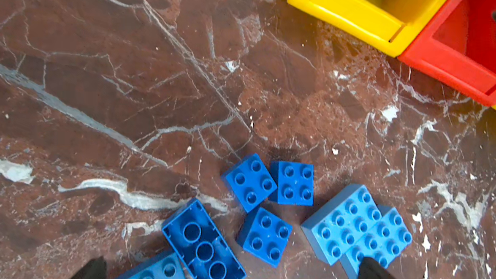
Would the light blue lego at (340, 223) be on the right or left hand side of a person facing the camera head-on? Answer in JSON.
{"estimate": "left"}
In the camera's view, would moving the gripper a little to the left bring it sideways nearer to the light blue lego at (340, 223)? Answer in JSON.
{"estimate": "no"}
